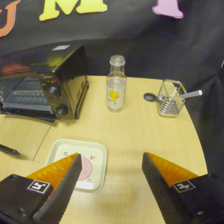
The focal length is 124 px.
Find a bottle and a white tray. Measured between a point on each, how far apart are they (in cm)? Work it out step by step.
Bottle: at (115, 87), depth ~ 34.1 cm
White tray: at (93, 151), depth ~ 30.5 cm
Gap across the image ~ 20.2 cm
Depth gap = 34.1 - 30.5 = 3.6 cm
Straight-line distance = sqrt(gap across the image**2 + depth gap**2) = sqrt(20.2**2 + 3.6**2) = 20.5 cm
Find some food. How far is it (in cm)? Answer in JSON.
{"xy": [85, 170], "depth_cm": 26.4}
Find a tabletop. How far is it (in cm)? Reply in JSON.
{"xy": [132, 136], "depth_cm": 34.3}
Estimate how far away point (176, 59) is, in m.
0.562
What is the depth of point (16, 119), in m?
0.378
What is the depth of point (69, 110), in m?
0.333
